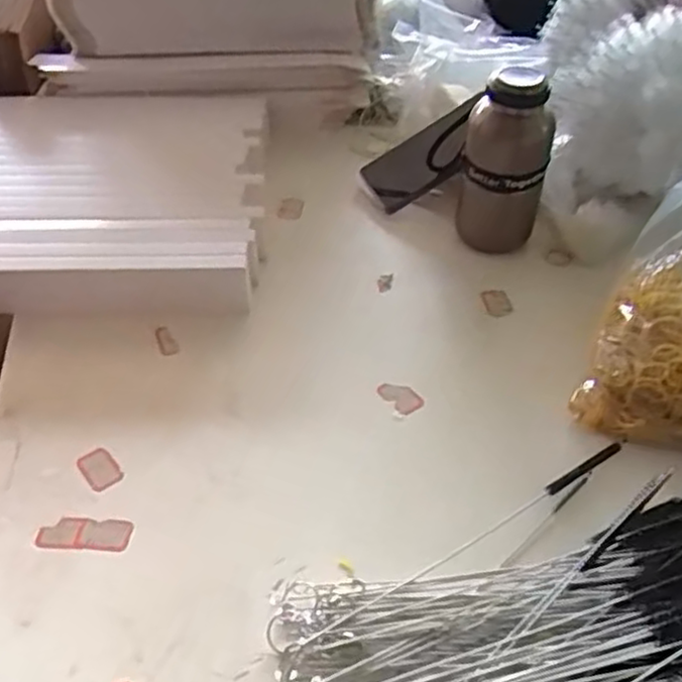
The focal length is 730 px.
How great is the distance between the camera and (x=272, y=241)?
73.4 cm

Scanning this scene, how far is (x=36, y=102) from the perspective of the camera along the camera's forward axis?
0.822 meters

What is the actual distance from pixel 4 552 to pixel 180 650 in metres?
0.141

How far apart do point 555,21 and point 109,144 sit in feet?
1.586

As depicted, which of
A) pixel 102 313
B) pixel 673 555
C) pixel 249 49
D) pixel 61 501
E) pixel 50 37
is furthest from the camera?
pixel 50 37

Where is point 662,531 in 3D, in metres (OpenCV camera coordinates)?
(0.197, 0.117, 0.448)

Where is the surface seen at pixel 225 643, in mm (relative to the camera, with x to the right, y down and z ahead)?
(-69, 181, 435)

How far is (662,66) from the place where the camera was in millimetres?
594

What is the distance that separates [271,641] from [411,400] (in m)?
0.212

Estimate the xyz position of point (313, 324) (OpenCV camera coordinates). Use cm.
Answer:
(-2.4, -1.5, 64.1)

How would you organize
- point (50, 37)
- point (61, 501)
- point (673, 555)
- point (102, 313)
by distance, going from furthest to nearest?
point (50, 37) → point (102, 313) → point (61, 501) → point (673, 555)

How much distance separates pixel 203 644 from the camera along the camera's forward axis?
43.6 cm

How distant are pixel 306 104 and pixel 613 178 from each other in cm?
36.3

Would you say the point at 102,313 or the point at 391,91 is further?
the point at 391,91

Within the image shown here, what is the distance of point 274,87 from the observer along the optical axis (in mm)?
841

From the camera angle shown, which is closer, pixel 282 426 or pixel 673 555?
pixel 673 555

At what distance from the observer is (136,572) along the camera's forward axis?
46.9cm

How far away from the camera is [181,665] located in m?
0.426

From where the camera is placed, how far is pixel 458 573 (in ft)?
1.478

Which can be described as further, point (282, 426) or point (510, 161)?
point (510, 161)

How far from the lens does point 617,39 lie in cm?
63.4

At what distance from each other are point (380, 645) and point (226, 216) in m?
0.393

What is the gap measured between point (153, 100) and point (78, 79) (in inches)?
4.24
